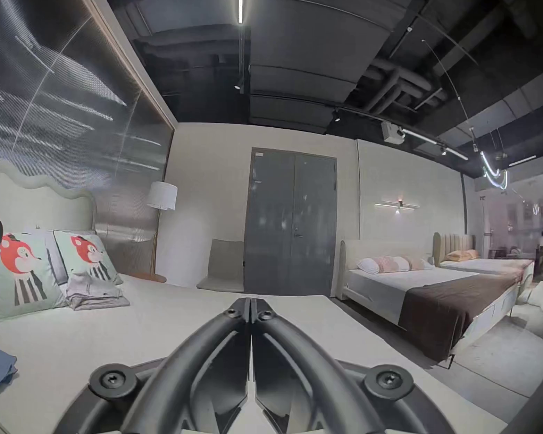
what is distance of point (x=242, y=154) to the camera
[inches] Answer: Around 118.6 inches
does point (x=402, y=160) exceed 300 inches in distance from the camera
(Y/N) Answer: N
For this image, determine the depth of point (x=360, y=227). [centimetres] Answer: Around 310.1 centimetres
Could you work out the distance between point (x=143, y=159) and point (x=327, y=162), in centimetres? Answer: Around 282.0 centimetres
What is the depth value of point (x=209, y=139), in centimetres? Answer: Around 297.3 centimetres
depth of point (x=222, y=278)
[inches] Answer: Around 78.3 inches
